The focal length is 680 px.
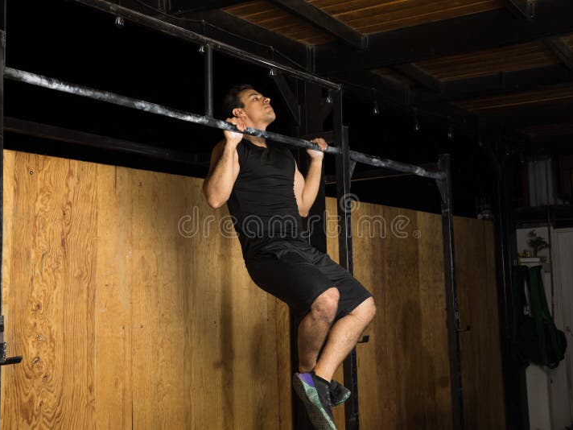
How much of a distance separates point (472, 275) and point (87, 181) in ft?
14.7

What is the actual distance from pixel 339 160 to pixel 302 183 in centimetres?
30

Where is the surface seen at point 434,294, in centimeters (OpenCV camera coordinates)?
(127, 68, 584)

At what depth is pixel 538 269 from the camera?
7286mm

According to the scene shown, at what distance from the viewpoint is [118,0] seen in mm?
3201

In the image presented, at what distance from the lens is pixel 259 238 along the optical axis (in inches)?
120

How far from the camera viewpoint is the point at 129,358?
312cm

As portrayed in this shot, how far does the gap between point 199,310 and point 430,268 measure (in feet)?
9.37

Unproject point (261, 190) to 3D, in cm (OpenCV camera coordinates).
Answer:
(-11, -11, 315)

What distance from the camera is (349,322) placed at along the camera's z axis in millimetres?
2950

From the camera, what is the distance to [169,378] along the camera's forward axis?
10.8 feet

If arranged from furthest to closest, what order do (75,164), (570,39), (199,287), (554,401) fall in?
(554,401) → (570,39) → (199,287) → (75,164)

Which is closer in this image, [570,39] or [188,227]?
[188,227]

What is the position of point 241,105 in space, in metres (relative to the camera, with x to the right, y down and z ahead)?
(-0.22, -0.53, 3.28)

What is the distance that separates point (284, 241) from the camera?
3.04 metres

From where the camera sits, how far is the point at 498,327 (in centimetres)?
701

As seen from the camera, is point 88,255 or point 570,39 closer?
point 88,255

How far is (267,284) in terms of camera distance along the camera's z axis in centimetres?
295

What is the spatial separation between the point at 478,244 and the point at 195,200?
402cm

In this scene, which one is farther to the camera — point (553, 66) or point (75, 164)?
point (553, 66)

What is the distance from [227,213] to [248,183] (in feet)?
2.26

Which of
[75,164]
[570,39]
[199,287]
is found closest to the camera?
[75,164]

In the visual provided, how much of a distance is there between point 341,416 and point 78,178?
2.39 m
